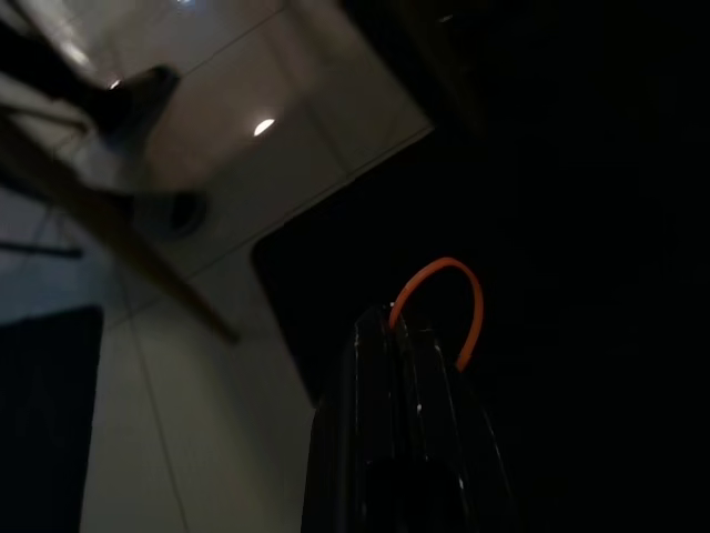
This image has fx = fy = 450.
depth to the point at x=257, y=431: 80.7 centimetres
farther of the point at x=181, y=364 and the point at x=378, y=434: the point at x=181, y=364
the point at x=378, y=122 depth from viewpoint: 92.0 centimetres
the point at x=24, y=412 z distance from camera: 94.9 centimetres
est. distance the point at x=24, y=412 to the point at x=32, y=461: 10.6 centimetres
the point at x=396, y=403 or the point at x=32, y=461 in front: the point at x=396, y=403
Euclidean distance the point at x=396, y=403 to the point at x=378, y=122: 90.7 centimetres
